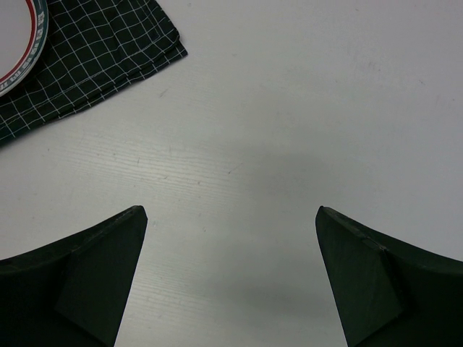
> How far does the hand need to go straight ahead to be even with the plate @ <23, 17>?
25.5 cm
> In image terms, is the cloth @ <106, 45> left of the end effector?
yes
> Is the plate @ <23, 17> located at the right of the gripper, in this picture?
no
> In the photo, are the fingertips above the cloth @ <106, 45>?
no
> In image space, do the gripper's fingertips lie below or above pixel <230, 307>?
above
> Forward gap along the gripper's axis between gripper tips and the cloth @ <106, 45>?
23.9 cm
